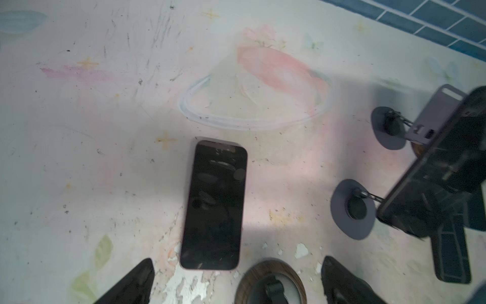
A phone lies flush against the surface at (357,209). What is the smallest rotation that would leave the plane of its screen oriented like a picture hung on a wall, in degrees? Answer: Approx. 88 degrees.
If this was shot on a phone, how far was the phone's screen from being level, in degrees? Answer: Approx. 23 degrees.
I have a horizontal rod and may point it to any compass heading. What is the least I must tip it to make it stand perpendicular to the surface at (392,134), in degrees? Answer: Approx. 80 degrees.
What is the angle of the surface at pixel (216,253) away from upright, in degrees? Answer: Approx. 88 degrees.
